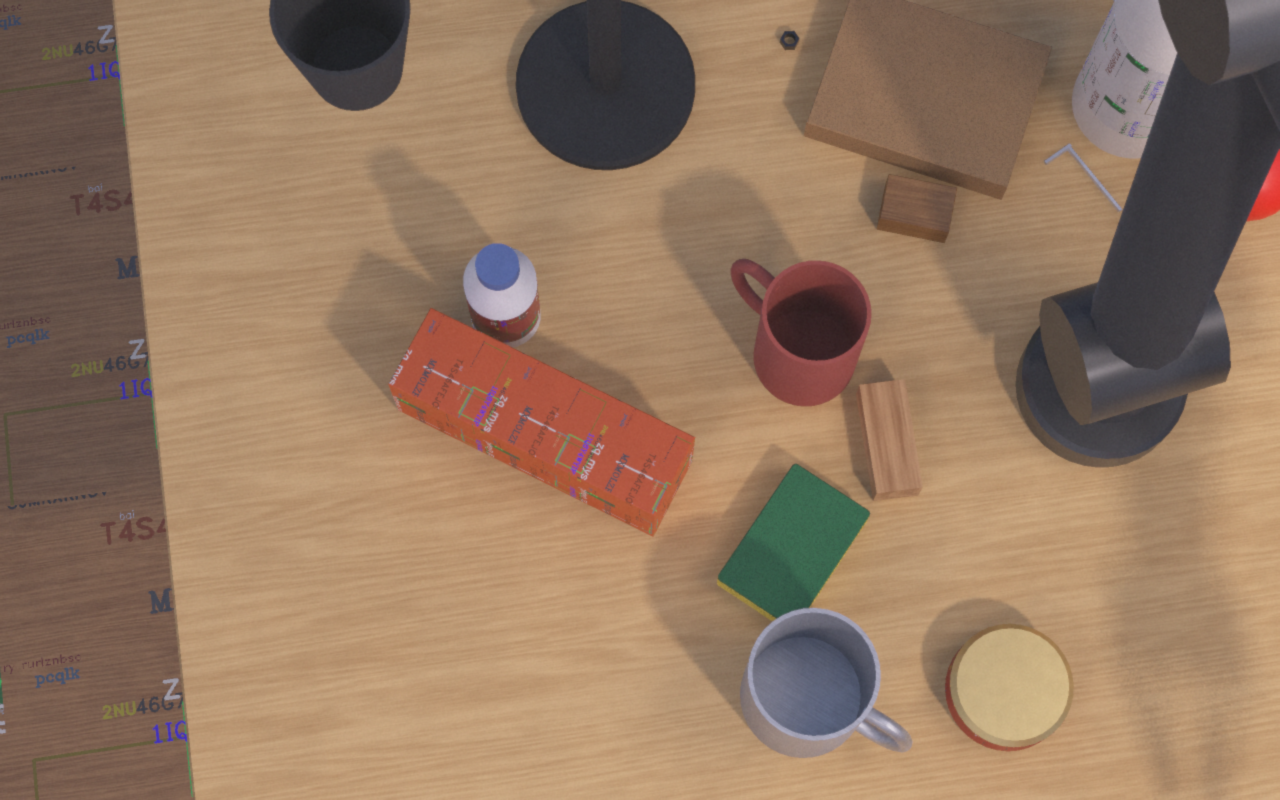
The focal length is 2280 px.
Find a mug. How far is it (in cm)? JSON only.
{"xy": [806, 327], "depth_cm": 165.7}
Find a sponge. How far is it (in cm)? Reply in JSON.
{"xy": [793, 545], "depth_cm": 159.4}
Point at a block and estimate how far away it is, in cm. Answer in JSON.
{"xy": [916, 208], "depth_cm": 165.9}
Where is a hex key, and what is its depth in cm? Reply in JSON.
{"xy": [1086, 170], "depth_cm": 169.0}
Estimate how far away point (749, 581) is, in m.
1.587
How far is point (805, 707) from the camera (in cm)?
158.6
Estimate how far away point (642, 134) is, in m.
1.685
